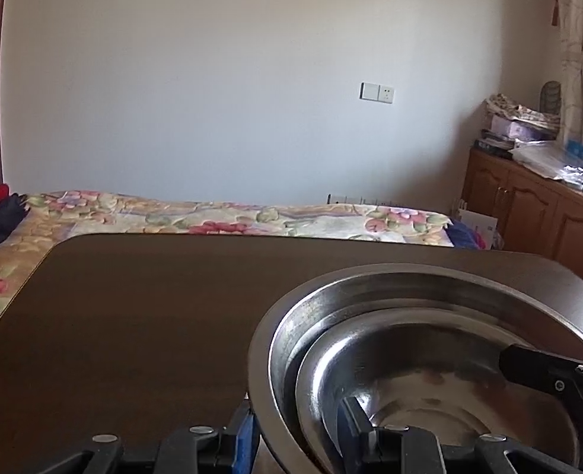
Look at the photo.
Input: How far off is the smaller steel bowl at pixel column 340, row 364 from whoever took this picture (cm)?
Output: Around 19.0 cm
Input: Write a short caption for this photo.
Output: Nested metal bowls on a dark table
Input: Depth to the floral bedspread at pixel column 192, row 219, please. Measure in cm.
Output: Around 127.9 cm
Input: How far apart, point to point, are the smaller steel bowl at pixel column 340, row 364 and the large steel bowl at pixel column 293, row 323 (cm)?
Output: Around 3.1 cm
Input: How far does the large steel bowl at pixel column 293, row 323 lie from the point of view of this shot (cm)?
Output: Around 18.1 cm
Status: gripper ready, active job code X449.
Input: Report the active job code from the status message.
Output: X449
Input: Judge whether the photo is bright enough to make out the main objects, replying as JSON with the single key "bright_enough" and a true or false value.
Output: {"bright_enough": true}
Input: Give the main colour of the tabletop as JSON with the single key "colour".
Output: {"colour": "dark brown"}
